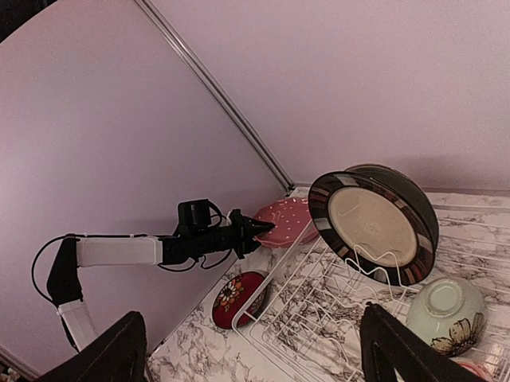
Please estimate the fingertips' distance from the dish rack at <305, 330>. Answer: 42.0 cm
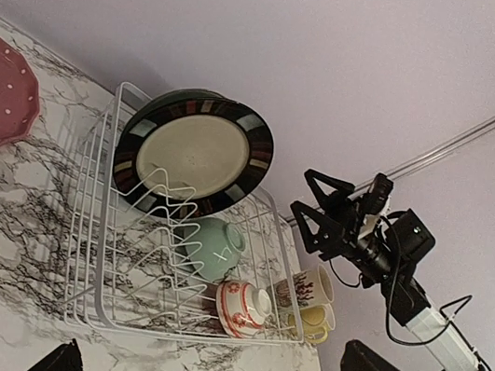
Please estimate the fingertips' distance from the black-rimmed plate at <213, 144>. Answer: 35.2 cm
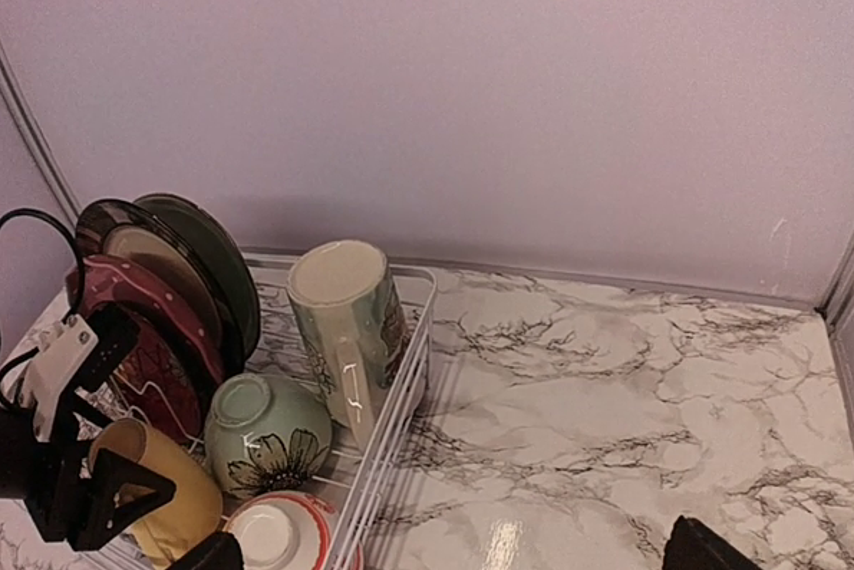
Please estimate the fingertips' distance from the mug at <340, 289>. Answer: 25.4 cm
